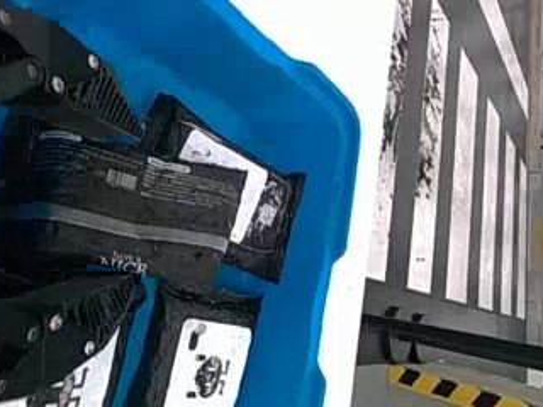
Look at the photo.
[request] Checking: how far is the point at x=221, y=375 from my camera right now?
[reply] 23.0 cm.
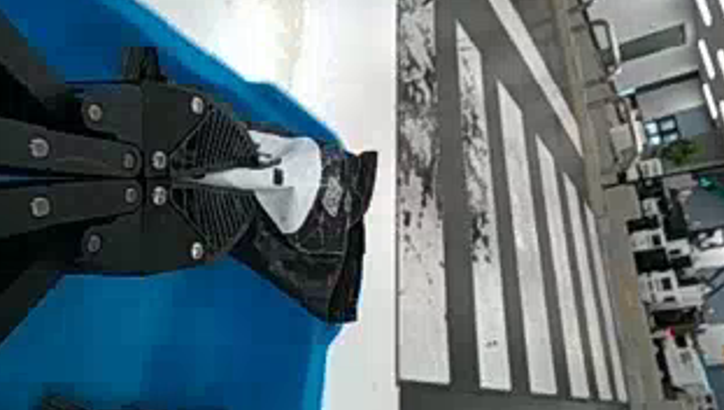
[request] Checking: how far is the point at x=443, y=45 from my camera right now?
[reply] 284.0 cm.
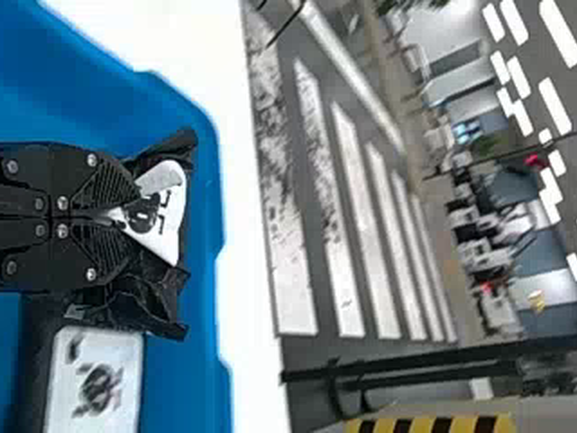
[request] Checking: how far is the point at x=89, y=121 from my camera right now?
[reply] 29.0 cm.
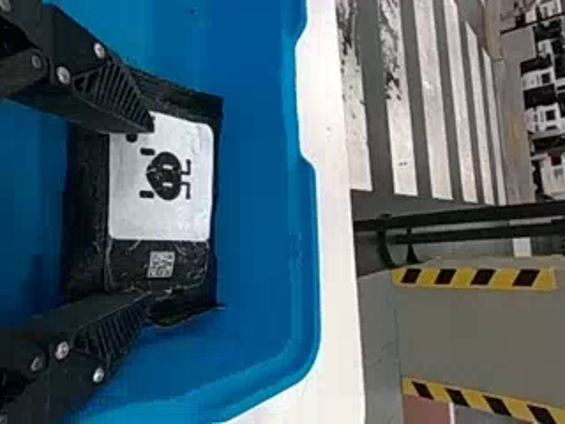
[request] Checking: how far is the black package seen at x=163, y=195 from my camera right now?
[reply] 18.7 cm.
